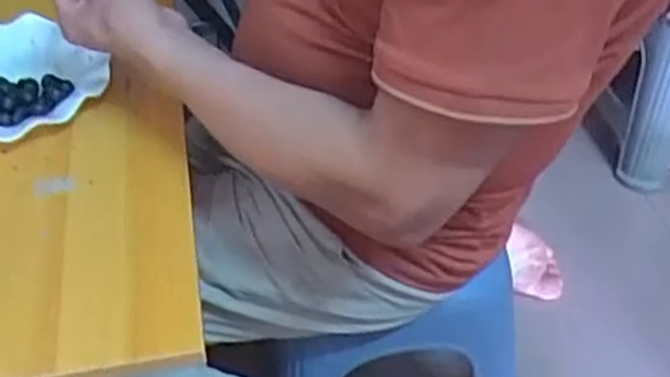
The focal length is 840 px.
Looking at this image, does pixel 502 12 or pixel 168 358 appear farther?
pixel 168 358

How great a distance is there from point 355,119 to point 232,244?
20.4cm

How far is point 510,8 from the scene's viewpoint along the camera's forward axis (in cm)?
47.9

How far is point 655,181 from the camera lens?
1370 mm

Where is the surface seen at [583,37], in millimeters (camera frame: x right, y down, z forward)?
(145, -88, 493)

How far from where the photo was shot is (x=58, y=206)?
65.2 centimetres

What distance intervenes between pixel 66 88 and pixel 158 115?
0.085 metres

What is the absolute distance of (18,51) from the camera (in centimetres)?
80.3

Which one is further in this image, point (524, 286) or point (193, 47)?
point (524, 286)

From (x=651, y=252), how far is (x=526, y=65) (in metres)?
0.991

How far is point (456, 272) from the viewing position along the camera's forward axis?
75.5cm

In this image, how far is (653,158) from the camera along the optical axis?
134.3cm

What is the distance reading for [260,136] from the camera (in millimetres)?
589

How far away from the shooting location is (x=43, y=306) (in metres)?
0.582

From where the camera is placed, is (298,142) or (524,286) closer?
(298,142)

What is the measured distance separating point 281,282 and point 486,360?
303mm

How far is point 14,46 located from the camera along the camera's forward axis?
0.805 meters

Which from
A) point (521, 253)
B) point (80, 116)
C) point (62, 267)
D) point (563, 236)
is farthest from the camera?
point (563, 236)

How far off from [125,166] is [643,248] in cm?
96.0

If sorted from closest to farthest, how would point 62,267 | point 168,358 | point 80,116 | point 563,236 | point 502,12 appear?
point 502,12, point 168,358, point 62,267, point 80,116, point 563,236

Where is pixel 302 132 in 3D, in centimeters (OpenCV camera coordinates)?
(-2.2, -3.8, 56.7)

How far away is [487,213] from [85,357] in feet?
1.150

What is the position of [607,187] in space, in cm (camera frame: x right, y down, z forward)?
(43.8, -0.1, 136.6)
